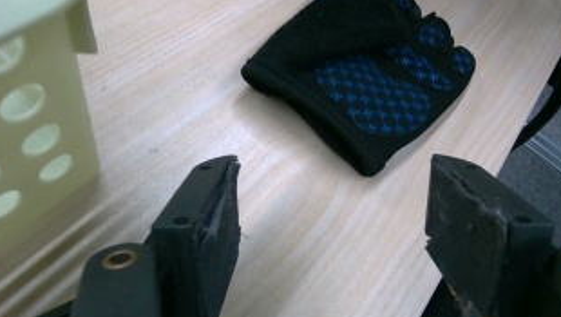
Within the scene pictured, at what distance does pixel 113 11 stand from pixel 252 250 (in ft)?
0.390

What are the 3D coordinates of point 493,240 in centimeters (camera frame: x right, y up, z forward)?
(3.9, -1.5, 7.0)

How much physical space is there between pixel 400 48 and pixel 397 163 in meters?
0.065

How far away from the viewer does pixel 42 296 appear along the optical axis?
11.4cm

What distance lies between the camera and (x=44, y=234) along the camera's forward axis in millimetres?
122

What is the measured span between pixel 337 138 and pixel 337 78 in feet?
0.089

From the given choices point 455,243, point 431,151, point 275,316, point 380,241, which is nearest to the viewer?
point 455,243

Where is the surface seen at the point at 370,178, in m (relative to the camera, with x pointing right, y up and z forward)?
(0.037, -0.008, 0.159)

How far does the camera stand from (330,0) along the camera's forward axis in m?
0.180

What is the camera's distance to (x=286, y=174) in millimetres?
151

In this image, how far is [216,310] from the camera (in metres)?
0.079

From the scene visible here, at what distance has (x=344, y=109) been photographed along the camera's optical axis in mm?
158

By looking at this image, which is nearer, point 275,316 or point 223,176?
point 223,176

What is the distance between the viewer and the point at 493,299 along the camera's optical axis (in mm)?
70

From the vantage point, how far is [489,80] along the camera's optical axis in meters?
0.208

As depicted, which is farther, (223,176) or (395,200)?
(395,200)

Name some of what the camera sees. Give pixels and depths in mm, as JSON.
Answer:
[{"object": "pale yellow perforated basket", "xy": [2, 2], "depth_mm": 58}]

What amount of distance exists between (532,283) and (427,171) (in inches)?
4.08
